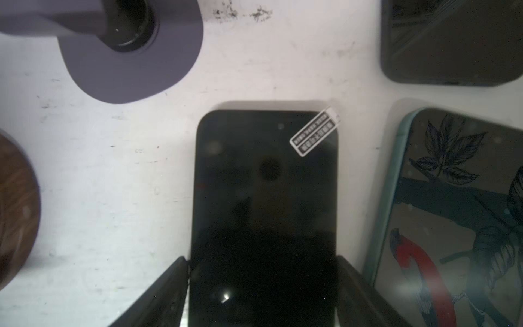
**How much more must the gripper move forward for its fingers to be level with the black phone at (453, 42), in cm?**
Roughly 5.0 cm ahead of the tips.

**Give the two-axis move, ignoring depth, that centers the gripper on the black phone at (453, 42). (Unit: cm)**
Just 10.3 cm right and 9.6 cm up.

